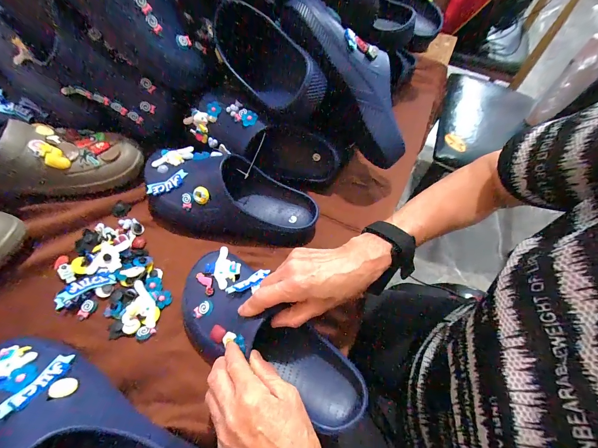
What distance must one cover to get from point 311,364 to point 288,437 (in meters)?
0.113

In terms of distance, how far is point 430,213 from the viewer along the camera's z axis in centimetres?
31.8

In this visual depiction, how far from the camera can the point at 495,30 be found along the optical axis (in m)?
1.150

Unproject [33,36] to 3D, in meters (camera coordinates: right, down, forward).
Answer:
(-0.354, -0.250, 0.370)

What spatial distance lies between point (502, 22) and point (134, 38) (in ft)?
4.688

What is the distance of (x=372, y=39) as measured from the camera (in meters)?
0.542

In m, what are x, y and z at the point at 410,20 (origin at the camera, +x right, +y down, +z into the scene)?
(0.202, -0.369, 0.502)

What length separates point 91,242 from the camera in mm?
407

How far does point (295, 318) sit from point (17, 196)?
0.469 meters

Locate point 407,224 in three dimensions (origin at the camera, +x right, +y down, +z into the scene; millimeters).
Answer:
(125, 0, 317)

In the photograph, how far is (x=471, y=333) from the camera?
26.4cm

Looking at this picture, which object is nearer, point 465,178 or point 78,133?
point 465,178

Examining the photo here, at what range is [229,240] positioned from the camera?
1.408ft

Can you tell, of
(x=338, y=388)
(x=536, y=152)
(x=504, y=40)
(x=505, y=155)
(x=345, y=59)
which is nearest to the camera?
(x=536, y=152)

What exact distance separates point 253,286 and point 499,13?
149.6cm

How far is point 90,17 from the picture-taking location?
0.363 metres

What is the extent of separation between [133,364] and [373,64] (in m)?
0.510

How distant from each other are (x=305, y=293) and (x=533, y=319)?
0.178 m

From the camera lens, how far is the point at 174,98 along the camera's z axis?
443mm

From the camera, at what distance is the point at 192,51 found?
41.7 centimetres

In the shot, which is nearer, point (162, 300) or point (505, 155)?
point (505, 155)

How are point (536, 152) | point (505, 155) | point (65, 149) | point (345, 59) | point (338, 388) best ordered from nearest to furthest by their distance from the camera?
point (536, 152) < point (505, 155) < point (338, 388) < point (345, 59) < point (65, 149)

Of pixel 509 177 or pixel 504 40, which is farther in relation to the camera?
pixel 504 40
